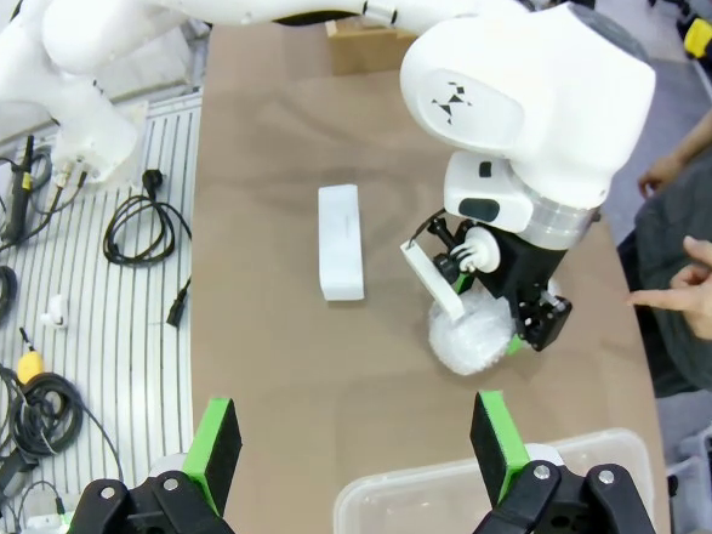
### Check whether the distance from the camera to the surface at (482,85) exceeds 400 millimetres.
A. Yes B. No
B. No

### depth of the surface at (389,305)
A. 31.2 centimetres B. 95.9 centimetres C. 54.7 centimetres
C. 54.7 centimetres

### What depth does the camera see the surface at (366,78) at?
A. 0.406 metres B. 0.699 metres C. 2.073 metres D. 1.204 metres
B. 0.699 metres

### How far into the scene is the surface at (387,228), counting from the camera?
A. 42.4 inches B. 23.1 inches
B. 23.1 inches

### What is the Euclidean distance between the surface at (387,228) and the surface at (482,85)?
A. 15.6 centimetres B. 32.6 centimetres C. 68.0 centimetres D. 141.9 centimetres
B. 32.6 centimetres

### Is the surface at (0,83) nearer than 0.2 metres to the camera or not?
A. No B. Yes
A. No

